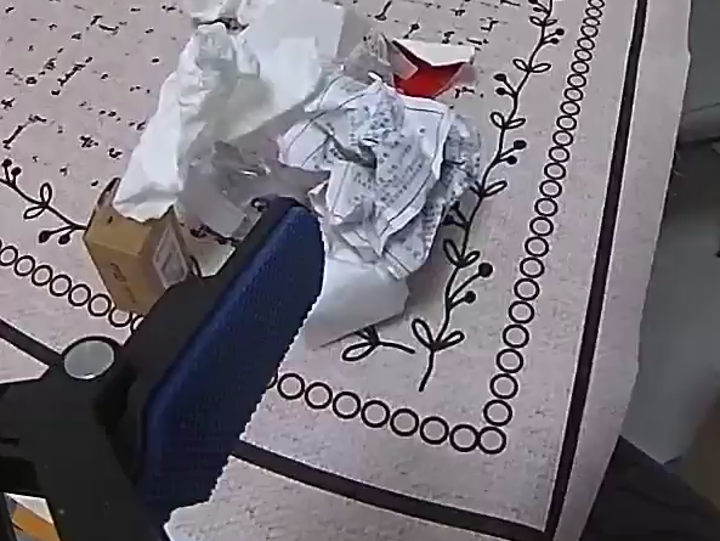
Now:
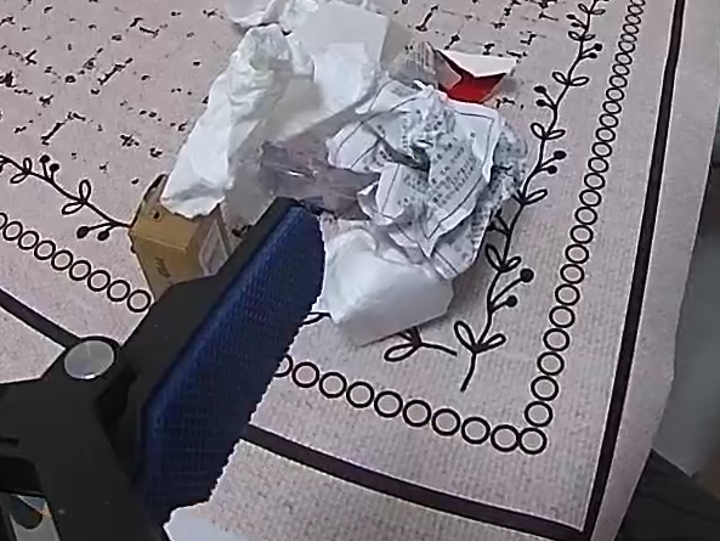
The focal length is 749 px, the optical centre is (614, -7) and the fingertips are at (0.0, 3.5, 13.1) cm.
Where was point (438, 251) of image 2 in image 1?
[389, 250]
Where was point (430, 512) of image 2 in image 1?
[390, 514]
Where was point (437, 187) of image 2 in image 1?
[385, 186]
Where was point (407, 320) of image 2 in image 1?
[363, 319]
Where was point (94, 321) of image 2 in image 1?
[57, 326]
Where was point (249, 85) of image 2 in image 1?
[196, 86]
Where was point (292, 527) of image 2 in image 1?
[253, 531]
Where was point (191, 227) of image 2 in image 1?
[144, 231]
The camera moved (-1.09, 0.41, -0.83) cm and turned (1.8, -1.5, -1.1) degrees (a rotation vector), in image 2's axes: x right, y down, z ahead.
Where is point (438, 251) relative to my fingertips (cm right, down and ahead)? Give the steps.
Match in image 1: (389, 250)
Lens distortion: too large to triangulate
Depth ≈ 24.1 cm
Right of the camera ≈ -6.0 cm
Down from the camera ≈ 8.8 cm
Offset = (right, down, depth) - fingertips = (-6.0, 8.8, 24.1) - (0.0, 3.5, 13.1) = (-6.0, 5.3, 11.0) cm
Would closing now pinch that exact spot? no
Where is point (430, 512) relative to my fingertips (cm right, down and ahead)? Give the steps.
Match in image 1: (390, 514)
Lens distortion: too large to triangulate
Depth ≈ 19.8 cm
Right of the camera ≈ -6.1 cm
Down from the camera ≈ 17.1 cm
Offset = (right, down, depth) - fingertips = (-6.1, 17.1, 19.8) - (0.0, 3.5, 13.1) = (-6.1, 13.6, 6.7) cm
Would closing now pinch that exact spot? no
